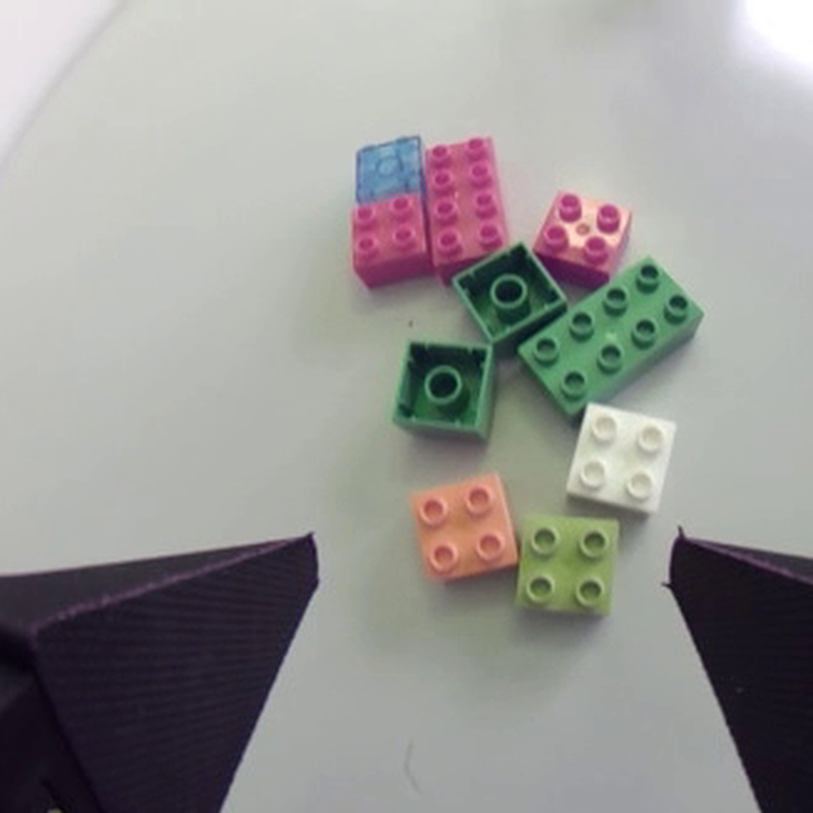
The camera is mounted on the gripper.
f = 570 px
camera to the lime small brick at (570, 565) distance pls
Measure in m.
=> 0.176 metres, roughly.
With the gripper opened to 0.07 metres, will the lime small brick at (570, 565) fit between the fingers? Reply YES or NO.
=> YES
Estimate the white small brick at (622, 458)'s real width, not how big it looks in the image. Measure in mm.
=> roughly 32 millimetres
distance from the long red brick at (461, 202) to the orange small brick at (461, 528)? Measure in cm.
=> About 12.9 centimetres apart.
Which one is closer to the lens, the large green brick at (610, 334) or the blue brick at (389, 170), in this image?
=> Going with the large green brick.
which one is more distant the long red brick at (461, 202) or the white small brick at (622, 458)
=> The long red brick.
